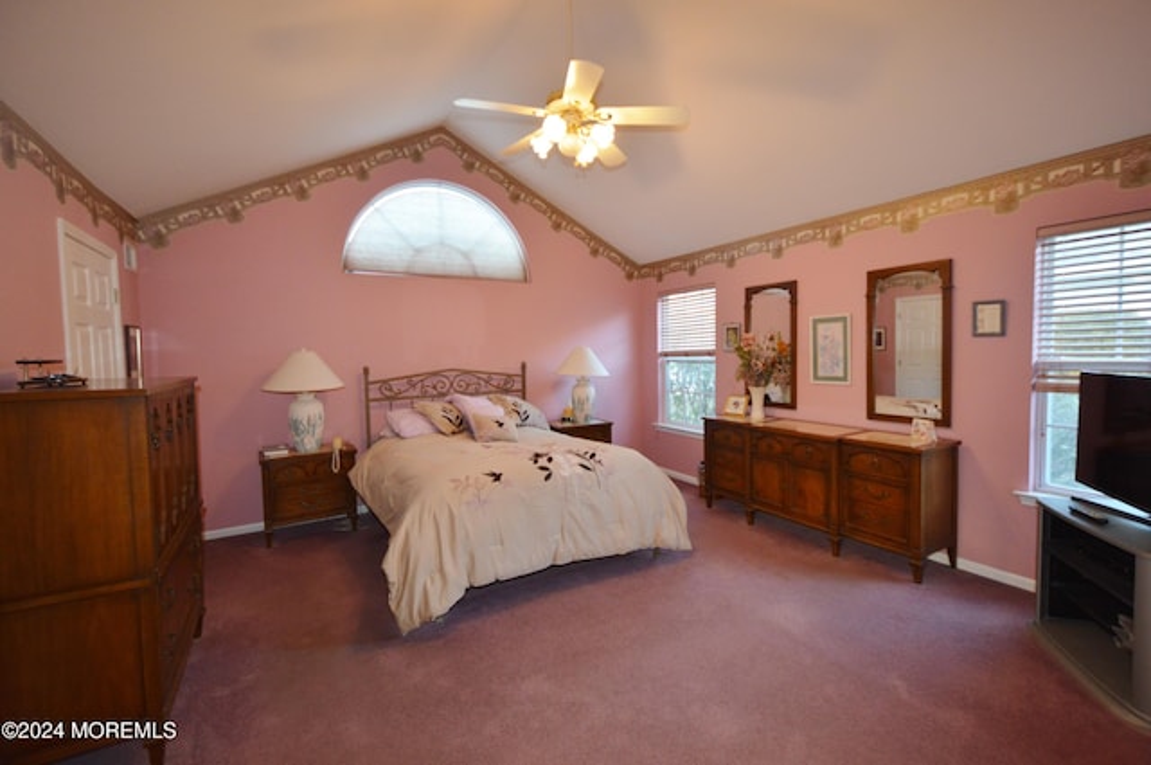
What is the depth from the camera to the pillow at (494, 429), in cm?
423.4
